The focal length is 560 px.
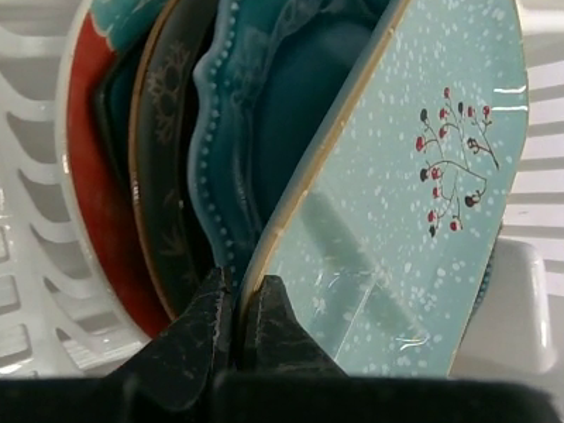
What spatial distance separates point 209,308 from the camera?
0.11m

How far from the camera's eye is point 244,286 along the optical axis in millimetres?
129

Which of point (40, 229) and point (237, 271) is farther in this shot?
point (40, 229)

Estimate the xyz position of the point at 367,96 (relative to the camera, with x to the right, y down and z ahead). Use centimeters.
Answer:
(2.9, -3.8, 18.7)

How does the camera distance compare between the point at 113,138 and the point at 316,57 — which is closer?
the point at 113,138

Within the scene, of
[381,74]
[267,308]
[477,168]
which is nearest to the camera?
[267,308]

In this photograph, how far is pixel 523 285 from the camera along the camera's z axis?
298 mm

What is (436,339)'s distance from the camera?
0.756 ft

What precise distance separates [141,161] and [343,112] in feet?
0.23

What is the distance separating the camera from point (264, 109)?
206 millimetres

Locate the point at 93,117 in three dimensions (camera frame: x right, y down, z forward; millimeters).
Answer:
(-65, -32, 190)

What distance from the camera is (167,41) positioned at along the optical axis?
194 millimetres

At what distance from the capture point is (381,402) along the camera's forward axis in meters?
0.03

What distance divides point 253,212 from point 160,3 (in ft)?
0.28

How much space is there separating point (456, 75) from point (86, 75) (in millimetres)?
146

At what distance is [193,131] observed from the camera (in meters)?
0.20

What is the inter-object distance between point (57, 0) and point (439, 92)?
0.500 ft

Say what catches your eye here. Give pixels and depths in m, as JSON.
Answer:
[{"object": "red-and-teal round plate", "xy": [90, 120], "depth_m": 0.190}, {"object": "teal scalloped plate", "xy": [267, 64], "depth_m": 0.206}]
